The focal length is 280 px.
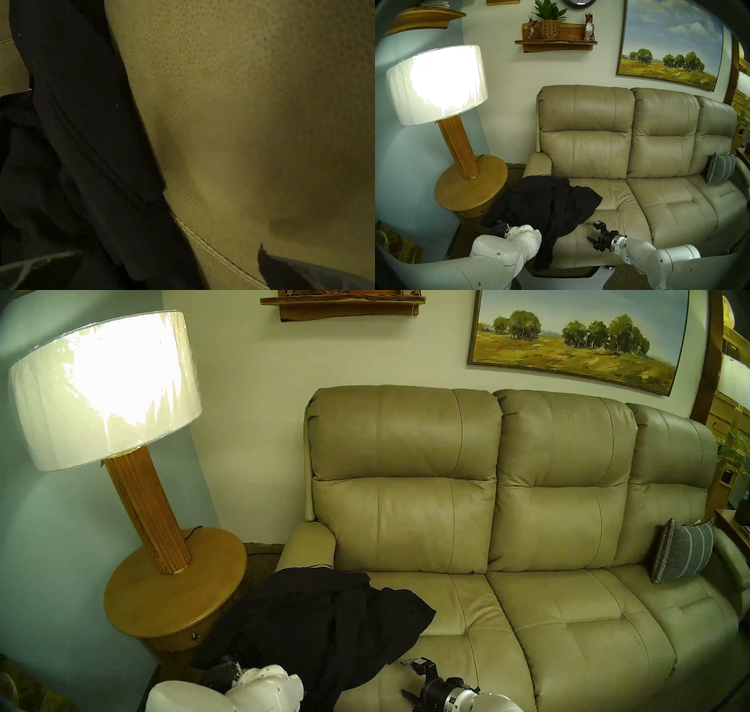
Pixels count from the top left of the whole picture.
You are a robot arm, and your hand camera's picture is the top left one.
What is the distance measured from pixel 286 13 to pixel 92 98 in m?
0.12

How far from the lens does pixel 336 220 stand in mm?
109

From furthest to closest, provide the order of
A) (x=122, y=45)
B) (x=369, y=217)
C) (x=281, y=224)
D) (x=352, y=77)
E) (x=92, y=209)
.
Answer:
(x=92, y=209), (x=122, y=45), (x=281, y=224), (x=369, y=217), (x=352, y=77)

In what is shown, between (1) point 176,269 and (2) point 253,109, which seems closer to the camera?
(2) point 253,109

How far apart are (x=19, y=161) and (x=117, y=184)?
0.449 ft

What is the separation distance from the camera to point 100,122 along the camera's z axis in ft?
0.55

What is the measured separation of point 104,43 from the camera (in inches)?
6.39

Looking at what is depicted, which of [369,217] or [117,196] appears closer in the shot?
[369,217]

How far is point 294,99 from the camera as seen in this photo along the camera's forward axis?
9.3 centimetres

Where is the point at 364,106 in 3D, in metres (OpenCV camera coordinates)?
(0.053, -0.012, 0.081)

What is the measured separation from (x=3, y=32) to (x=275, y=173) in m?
0.46

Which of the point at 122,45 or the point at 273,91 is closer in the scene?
the point at 273,91

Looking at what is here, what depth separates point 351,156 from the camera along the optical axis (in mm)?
92

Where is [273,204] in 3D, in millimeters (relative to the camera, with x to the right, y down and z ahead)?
(39, 26, 124)

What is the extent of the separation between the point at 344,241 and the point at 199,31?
0.348 ft

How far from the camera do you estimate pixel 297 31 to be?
8.3 cm

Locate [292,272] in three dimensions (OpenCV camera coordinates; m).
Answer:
(0.035, 0.041, 0.085)

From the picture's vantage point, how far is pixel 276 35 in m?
0.09

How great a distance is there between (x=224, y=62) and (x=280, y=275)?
3.19 inches

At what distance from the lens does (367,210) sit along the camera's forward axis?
9.9cm

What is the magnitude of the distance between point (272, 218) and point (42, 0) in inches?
7.80

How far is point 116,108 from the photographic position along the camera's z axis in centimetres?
16.5

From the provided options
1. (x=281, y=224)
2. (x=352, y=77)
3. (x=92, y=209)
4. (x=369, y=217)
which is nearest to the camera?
(x=352, y=77)
